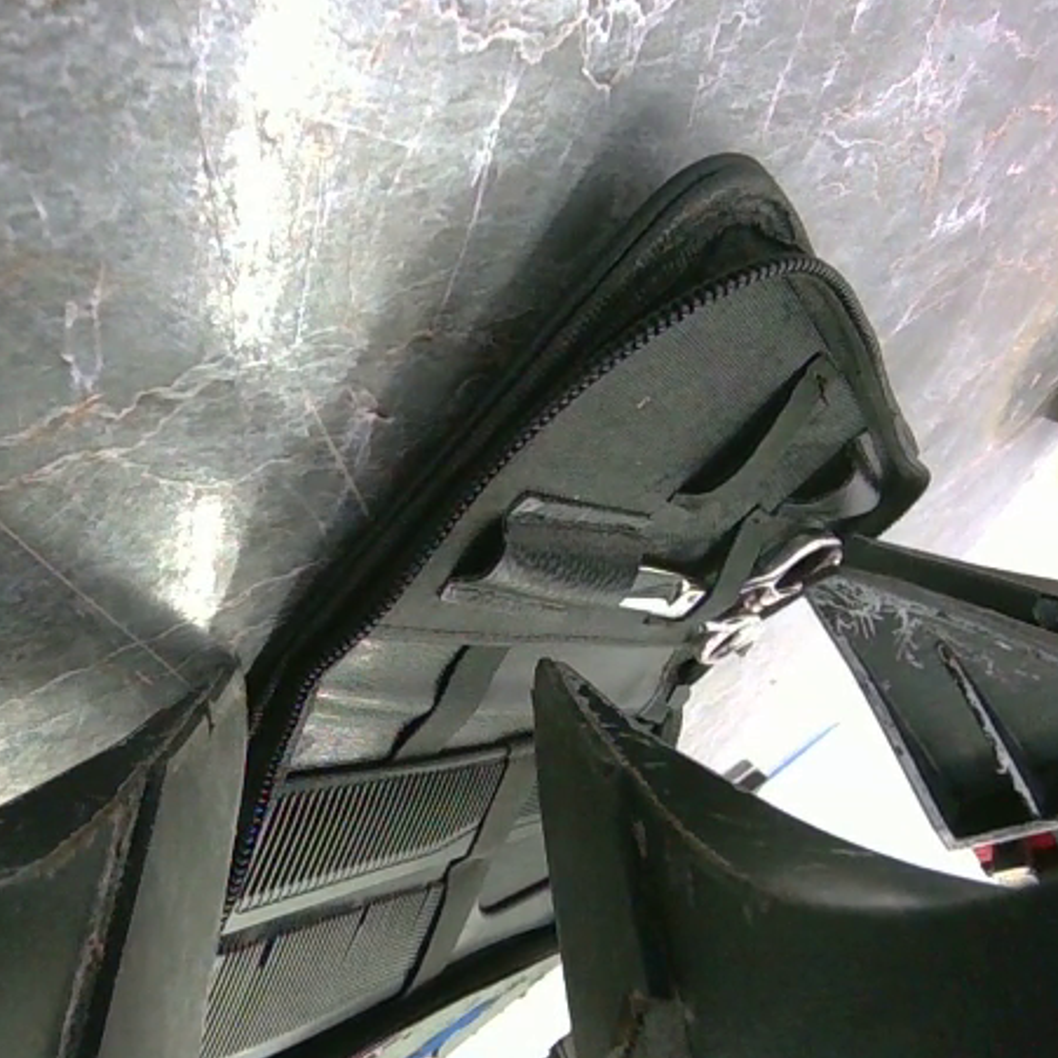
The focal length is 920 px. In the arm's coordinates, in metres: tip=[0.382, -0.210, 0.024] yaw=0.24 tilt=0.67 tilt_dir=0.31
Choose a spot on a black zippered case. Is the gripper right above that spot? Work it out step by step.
Black zippered case: at (695, 428)
Where the gripper would land: (361, 649)
Error right in the image ~ 0.078 m
Error up in the image ~ 0.009 m
Image right, in the arm's axes = (cos(yaw), sin(yaw)) = (cos(0.24), sin(0.24)) = (0.971, 0.238)
Image up, in the arm's axes = (-sin(yaw), cos(yaw)) = (-0.238, 0.971)
Move = error right * image right + error up * image up = 0.078 * (0.971, 0.238) + 0.009 * (-0.238, 0.971) = (0.074, 0.027) m
Goal = tip + move = (0.382, -0.210) + (0.074, 0.027) = (0.456, -0.183) m
Distance to move = sqrt(0.074**2 + 0.027**2) = 0.079 m
Lined up (within 0.02 m)? 0.079 >= 0.02, so no
